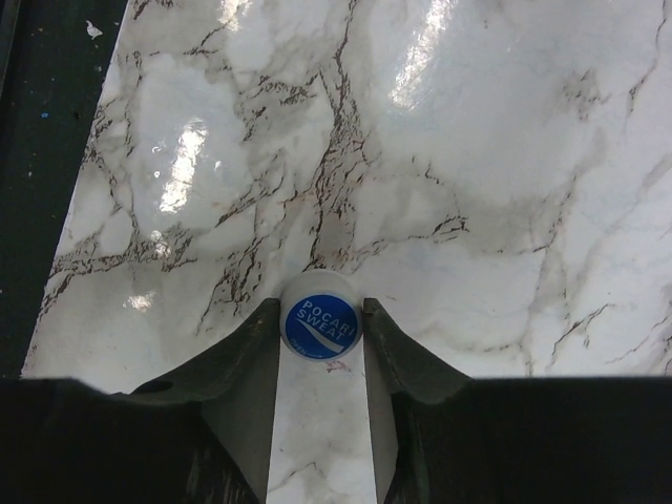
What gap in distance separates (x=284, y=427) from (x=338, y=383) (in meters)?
0.031

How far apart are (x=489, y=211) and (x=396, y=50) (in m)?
0.063

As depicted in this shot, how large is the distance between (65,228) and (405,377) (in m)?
0.126

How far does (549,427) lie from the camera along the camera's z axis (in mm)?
32

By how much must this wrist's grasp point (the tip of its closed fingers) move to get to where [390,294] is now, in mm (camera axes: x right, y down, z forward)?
(25, -5, 5)

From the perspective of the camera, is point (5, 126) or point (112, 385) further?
point (112, 385)

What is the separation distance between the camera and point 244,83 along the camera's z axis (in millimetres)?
129

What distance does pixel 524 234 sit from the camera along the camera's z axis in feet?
0.493

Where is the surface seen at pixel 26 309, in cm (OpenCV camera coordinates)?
(-11.5, 2.0, 15.0)

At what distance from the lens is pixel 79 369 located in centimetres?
15.6

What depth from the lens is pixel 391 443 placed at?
7.6cm

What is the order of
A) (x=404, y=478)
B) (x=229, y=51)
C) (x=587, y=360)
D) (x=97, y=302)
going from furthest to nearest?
1. (x=587, y=360)
2. (x=97, y=302)
3. (x=229, y=51)
4. (x=404, y=478)

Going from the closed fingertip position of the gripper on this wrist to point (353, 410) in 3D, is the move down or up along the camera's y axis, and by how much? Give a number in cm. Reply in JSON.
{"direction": "down", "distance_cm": 4.4}

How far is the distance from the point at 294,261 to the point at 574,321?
0.114 metres

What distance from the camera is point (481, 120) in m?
0.137

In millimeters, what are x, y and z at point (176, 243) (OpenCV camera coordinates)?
(-56, -4, 143)

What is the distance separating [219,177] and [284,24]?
52mm

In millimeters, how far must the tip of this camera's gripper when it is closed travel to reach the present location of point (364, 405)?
50

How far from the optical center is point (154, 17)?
0.122 meters

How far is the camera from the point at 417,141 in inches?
5.41

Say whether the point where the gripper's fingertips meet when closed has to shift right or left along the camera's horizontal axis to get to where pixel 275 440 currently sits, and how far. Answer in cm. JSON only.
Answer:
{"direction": "left", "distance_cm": 2.0}

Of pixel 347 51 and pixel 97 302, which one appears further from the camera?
pixel 97 302

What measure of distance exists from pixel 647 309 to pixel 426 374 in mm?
135

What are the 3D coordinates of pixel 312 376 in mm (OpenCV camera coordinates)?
(-10, 48, 163)

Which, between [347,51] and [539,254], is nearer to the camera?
[347,51]

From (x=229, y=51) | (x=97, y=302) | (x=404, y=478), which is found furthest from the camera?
(x=97, y=302)

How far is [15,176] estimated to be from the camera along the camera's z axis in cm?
13.9
